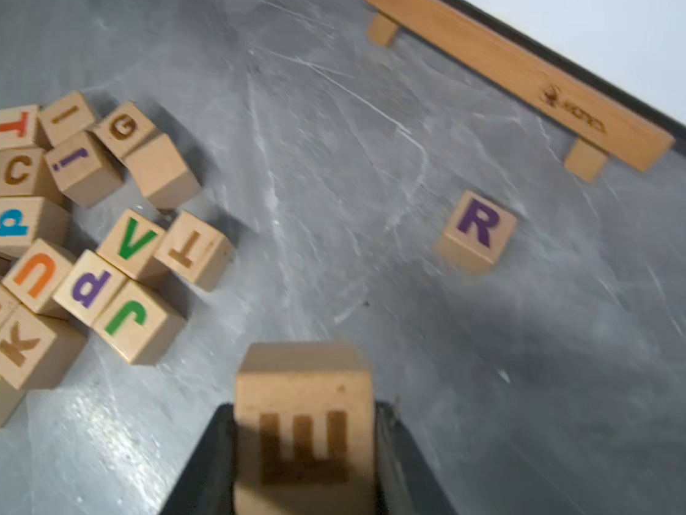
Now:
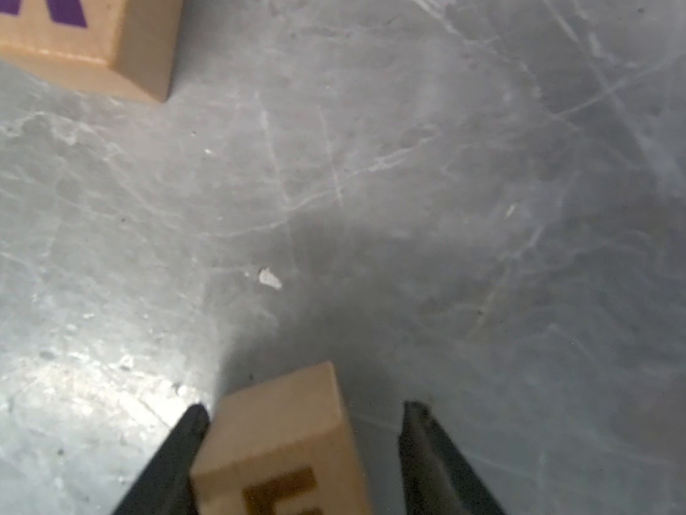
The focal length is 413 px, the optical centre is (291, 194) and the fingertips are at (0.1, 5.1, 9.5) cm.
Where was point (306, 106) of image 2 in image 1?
[541, 306]
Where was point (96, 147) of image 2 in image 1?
[440, 281]
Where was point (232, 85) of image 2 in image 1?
[509, 283]
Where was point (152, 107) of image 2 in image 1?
[470, 278]
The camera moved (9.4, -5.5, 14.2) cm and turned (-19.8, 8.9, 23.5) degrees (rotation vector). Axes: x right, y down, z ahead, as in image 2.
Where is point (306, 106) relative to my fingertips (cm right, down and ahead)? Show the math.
In image 1: (541, 306)
Lens distortion: small
Corrected for the turn = (541, 306) rotated by (19.8, -8.9, -23.5) degrees = (456, 73)
Disparity in x = 456 - 306 = 150 px
Pixels from centre = 456 - 291 = 165 px
Depth = (focal length * move right - pixels from centre * move ahead) / disparity = (413 * 9.4 - 165 * 14.2) / 150 = (3882.2 - 2343) / 150 = 1539.2 / 150 = 10.3 cm
Right of the camera = (x - centre x) * depth / focal length = (306 - 291) * 10.3 / 413 = 0.4 cm
Down from the camera = (y - centre y) * depth / focal length = (106 - 194) * 10.3 / 413 = -2.2 cm
From the fingertips = (right, down, depth) - fingertips = (0.4, -2.2, 10.3) - (0.1, 5.1, 9.5) = (0.3, -7.3, 0.8) cm
Would the fingertips close on that exact spot? no
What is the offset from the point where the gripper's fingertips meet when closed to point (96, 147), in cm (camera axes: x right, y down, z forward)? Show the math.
In image 1: (440, 281)
Lens distortion: small
Corrected for the turn = (440, 281) rotated by (19.8, -8.9, -23.5) degrees = (366, 88)
Disparity in x = 366 - 96 = 270 px
Pixels from centre = 366 - 291 = 75 px
Depth = (focal length * move right - pixels from centre * move ahead) / disparity = (413 * 9.4 - 75 * 14.2) / 270 = (3882.2 - 1065) / 270 = 2817.2 / 270 = 10.4 cm
Right of the camera = (x - centre x) * depth / focal length = (96 - 291) * 10.4 / 413 = -4.9 cm
Down from the camera = (y - centre y) * depth / focal length = (147 - 194) * 10.4 / 413 = -1.2 cm
From the fingertips = (right, down, depth) - fingertips = (-4.9, -1.2, 10.4) - (0.1, 5.1, 9.5) = (-5.0, -6.3, 0.9) cm
Would the fingertips close on that exact spot? no
